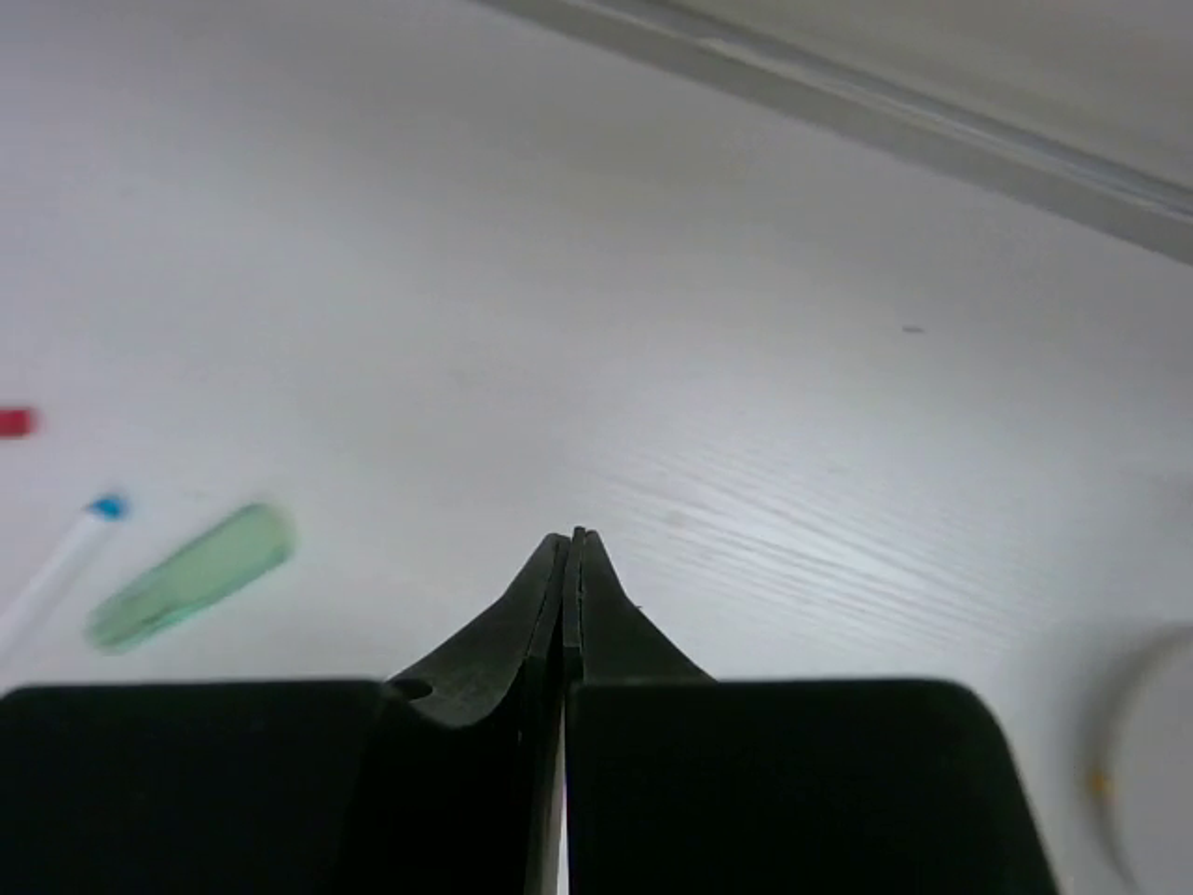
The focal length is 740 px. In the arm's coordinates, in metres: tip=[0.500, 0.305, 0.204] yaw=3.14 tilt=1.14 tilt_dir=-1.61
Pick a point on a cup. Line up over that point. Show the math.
Cup: at (1147, 767)
Where the gripper would land: (562, 602)
Gap right in the image ≈ 0.250 m
Gap up in the image ≈ -0.072 m
Image right, in the arm's axes = (cos(yaw), sin(yaw)) = (cos(3.14), sin(3.14)) = (-1.000, 0.002)
Image up, in the arm's axes = (-sin(yaw), cos(yaw)) = (-0.002, -1.000)
Move = gap right × image right + gap up × image up = 0.250 × (-1.000, 0.002) + (-0.072) × (-0.002, -1.000) = (-0.250, 0.072) m
Goal = tip + move = (0.500, 0.305) + (-0.250, 0.072) = (0.250, 0.377) m
Distance to move = √((-0.250)² + 0.072²) = 0.260 m
Lined up before the move (within 0.02 m)? 0.260 ≥ 0.02, so no
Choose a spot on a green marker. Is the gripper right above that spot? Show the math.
Green marker: at (191, 575)
Where the gripper would land: (562, 602)
Gap right in the image ≈ -0.148 m
Gap up in the image ≈ 0.011 m
Image right, in the arm's axes = (cos(yaw), sin(yaw)) = (cos(3.14), sin(3.14)) = (-1.000, 0.002)
Image up, in the arm's axes = (-sin(yaw), cos(yaw)) = (-0.002, -1.000)
Move = gap right × image right + gap up × image up = -0.148 × (-1.000, 0.002) + 0.011 × (-0.002, -1.000) = (0.148, -0.011) m
Goal = tip + move = (0.500, 0.305) + (0.148, -0.011) = (0.648, 0.294) m
Distance to move = √(0.148² + (-0.011)²) = 0.148 m
Lined up (within 0.02 m)? 0.148 ≥ 0.02, so no
